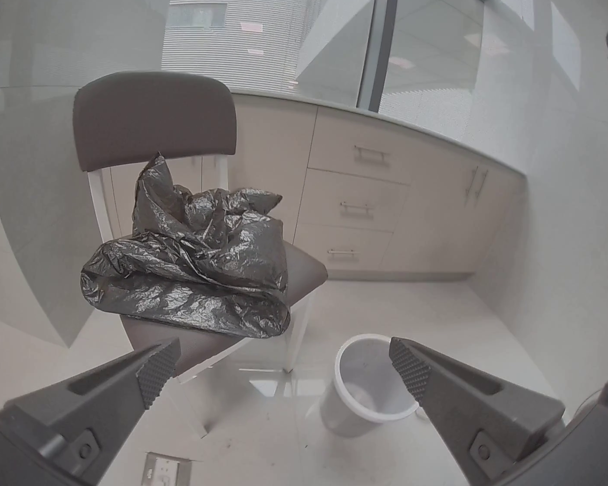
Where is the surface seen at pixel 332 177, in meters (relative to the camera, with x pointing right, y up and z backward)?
(0.109, 0.244, -0.816)

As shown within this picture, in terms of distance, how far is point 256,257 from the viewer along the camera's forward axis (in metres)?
0.323

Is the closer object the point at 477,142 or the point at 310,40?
the point at 310,40

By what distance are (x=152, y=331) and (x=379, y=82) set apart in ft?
4.529

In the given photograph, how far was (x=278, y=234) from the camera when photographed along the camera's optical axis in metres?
0.414

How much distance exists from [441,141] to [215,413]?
1.236 meters

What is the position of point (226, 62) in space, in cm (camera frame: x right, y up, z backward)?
(-39.4, 96.2, -93.9)

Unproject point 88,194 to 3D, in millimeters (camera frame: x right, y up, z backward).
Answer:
(-767, 169, -580)

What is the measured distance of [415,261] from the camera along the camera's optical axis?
44.15 inches

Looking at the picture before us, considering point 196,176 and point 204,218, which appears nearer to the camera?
point 204,218

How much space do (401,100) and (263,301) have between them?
1390mm

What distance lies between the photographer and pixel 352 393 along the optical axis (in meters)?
0.653

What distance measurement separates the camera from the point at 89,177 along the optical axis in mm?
328

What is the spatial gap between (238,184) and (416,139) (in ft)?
2.316

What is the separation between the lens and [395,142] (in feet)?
2.549

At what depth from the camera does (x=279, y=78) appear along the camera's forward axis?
1047 millimetres

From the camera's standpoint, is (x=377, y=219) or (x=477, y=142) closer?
(x=377, y=219)

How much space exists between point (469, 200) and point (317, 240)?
2.596ft

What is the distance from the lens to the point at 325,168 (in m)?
0.795

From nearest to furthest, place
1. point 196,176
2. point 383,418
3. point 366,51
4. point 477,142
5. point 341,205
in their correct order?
point 383,418 < point 196,176 < point 341,205 < point 366,51 < point 477,142

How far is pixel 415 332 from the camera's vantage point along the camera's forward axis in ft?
3.078

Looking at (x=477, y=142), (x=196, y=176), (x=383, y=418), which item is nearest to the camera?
(x=383, y=418)

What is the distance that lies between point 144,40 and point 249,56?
54.0cm
